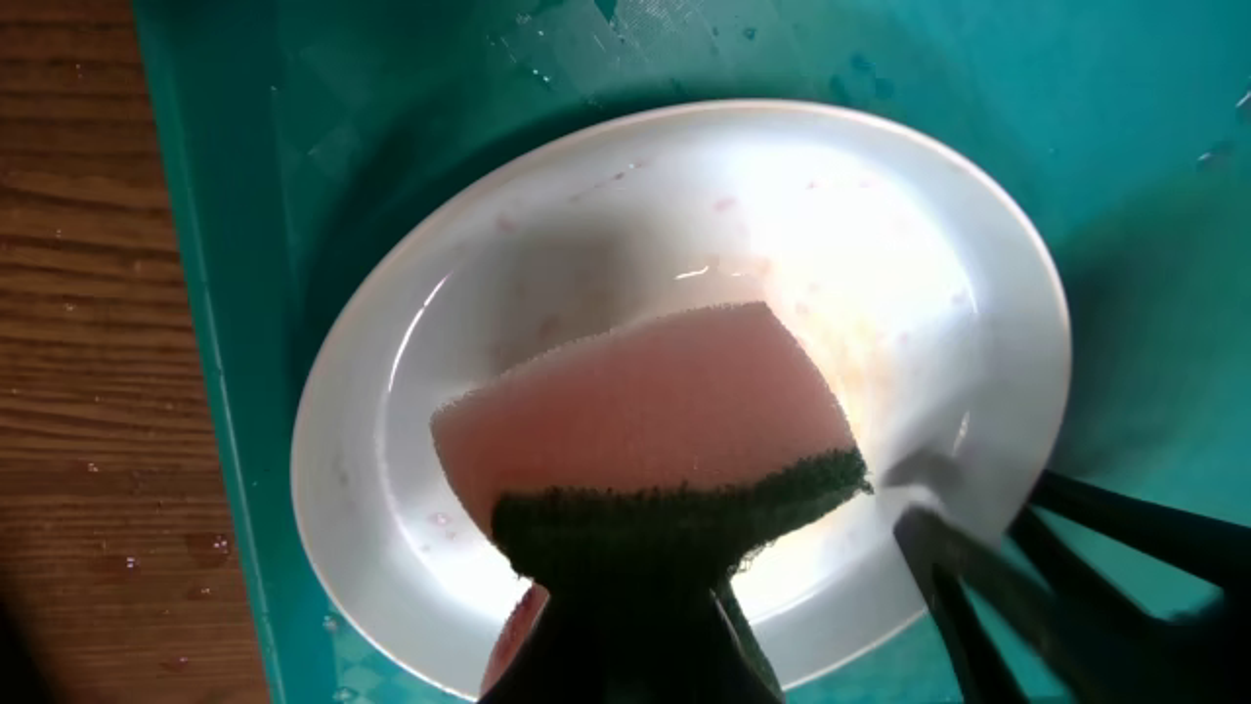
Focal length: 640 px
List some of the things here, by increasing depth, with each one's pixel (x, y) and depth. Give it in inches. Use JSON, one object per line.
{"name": "green plastic tray", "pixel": [301, 139], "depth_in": 4.8}
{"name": "white oval bowl", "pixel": [933, 308], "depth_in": 6.3}

